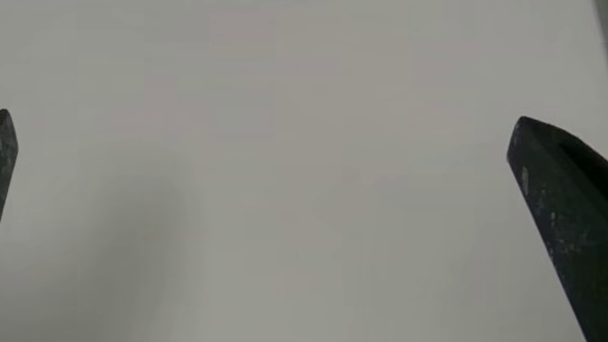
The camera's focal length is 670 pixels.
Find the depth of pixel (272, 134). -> about 27.2 cm
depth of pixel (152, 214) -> about 24.8 cm
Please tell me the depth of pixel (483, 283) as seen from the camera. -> about 26.5 cm
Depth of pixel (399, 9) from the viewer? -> about 31.0 cm
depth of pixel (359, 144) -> about 27.8 cm
